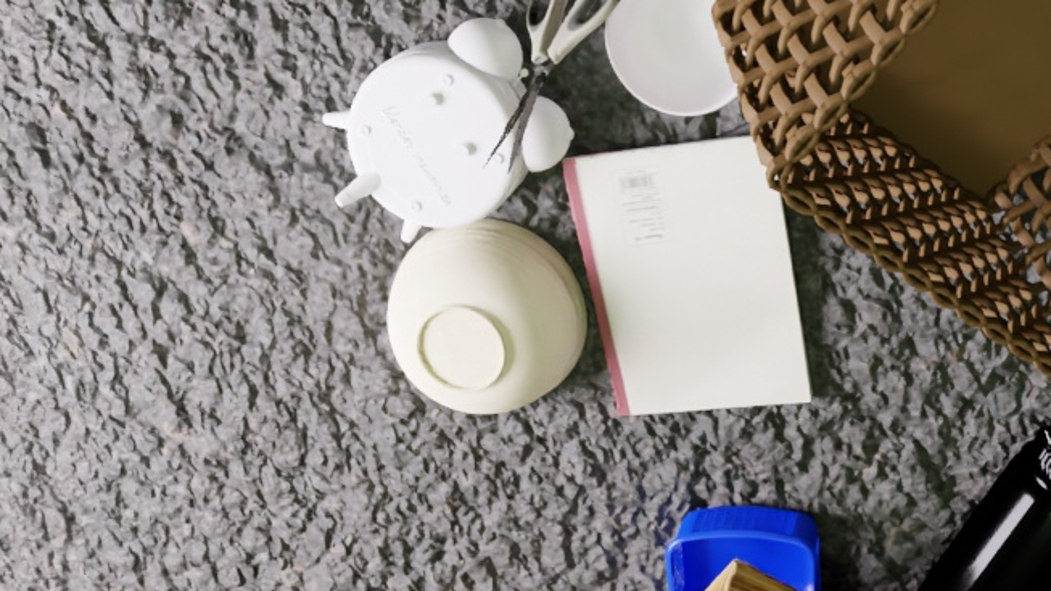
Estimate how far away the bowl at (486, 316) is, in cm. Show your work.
Edges: (385, 316), (586, 316)
Physical size ≈ 14.7 cm
Size in the image = 586 - 385 = 201 px
Focal length ≈ 1480 px
Distance = focal length * physical size / size in the image = 1480 * 14.7 / 201 = 108.2 cm
